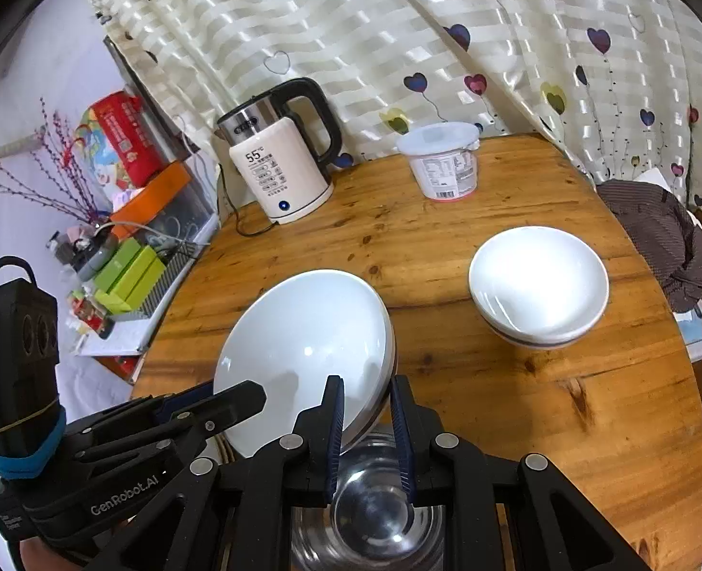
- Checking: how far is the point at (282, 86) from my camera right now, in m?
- 0.40 meters, roughly.
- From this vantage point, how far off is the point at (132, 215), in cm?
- The depth is 59 centimeters.
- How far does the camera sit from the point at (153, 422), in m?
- The camera is 0.14 meters from the point at (153, 422).
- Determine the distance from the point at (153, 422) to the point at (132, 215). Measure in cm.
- My estimate is 69 centimeters.
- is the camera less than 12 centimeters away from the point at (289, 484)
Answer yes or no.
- Yes
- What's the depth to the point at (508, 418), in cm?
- Estimated at 18 centimeters.
